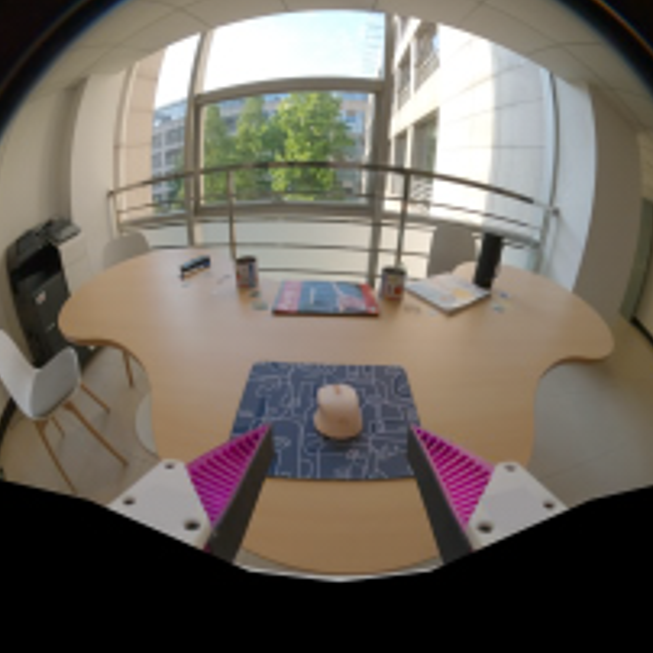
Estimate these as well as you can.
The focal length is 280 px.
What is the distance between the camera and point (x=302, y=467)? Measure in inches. Around 14.3 inches
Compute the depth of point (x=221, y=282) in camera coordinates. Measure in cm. Around 90.0 centimeters
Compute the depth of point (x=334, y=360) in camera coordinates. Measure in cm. Around 57.7 centimeters
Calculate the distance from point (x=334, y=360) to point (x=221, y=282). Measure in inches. Around 21.1 inches
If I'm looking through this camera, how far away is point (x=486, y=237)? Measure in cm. Around 86.8 centimeters
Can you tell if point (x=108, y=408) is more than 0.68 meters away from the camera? Yes
